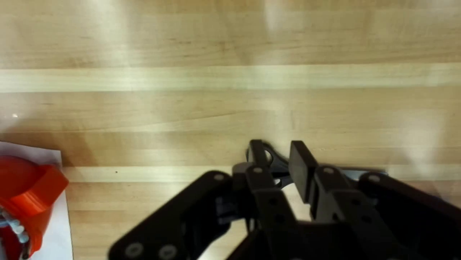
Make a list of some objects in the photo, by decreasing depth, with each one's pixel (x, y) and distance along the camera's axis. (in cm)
1. white paper sheet: [57, 245]; 42.6 cm
2. orange plastic container: [29, 190]; 28.5 cm

